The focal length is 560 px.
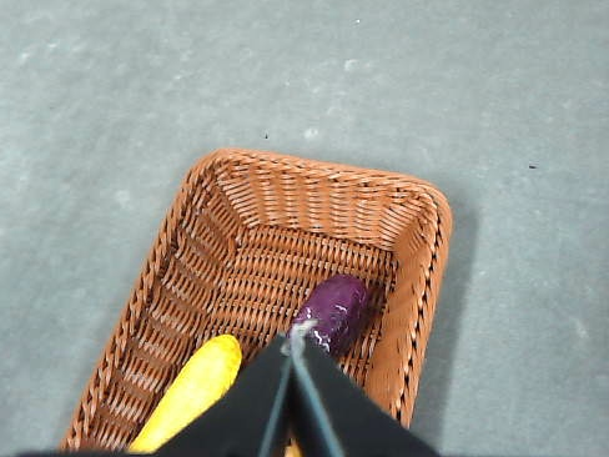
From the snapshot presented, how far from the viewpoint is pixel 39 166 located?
51.8cm

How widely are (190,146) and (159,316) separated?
0.18m

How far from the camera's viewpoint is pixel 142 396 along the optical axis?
37.3 cm

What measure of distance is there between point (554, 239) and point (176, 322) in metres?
0.28

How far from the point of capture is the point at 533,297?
40.5cm

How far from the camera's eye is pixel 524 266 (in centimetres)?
41.6

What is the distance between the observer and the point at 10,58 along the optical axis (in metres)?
0.60

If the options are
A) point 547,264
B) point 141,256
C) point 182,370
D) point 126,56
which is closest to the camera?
point 182,370

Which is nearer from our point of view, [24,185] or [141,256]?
[141,256]

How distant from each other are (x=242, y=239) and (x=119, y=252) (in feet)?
0.35

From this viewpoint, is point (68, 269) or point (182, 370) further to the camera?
point (68, 269)

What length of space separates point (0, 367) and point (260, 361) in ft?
1.30

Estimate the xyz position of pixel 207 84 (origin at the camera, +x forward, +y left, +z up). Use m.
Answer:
(0.543, 0.093, 0.139)

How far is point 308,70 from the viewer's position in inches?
21.08

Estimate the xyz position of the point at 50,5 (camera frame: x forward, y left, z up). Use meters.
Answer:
(0.628, 0.281, 0.247)

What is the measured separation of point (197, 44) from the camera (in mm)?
570

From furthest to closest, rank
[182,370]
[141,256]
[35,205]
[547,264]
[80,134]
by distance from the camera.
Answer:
[80,134]
[35,205]
[141,256]
[547,264]
[182,370]

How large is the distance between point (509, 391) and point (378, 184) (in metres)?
0.16

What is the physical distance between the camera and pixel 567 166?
450mm

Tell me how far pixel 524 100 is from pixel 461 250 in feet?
0.51

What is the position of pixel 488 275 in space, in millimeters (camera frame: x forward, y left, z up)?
(417, -136, -35)

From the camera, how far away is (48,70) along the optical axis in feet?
1.90

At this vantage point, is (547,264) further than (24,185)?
No
